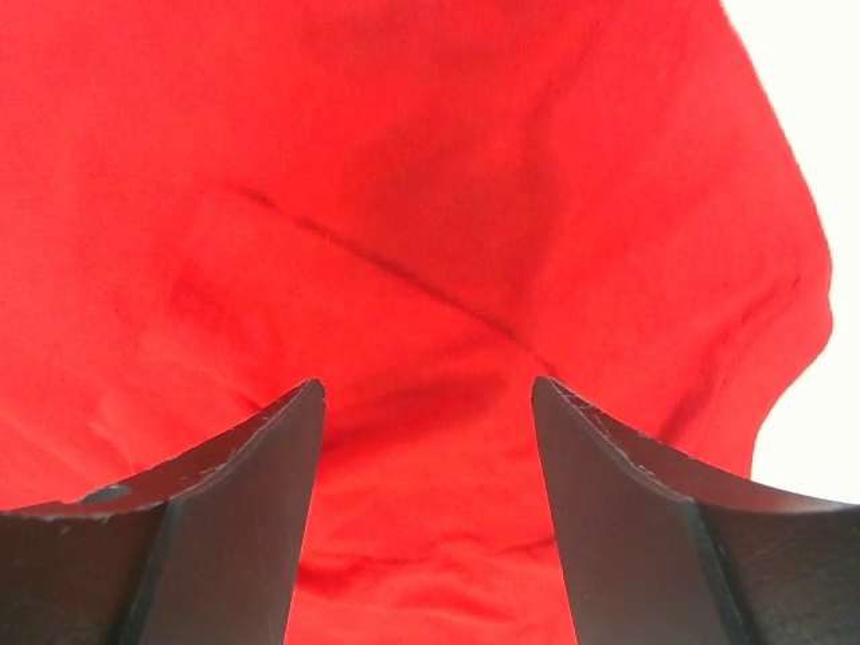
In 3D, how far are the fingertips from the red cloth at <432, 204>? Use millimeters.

73 millimeters

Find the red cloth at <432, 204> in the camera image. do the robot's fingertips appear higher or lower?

lower

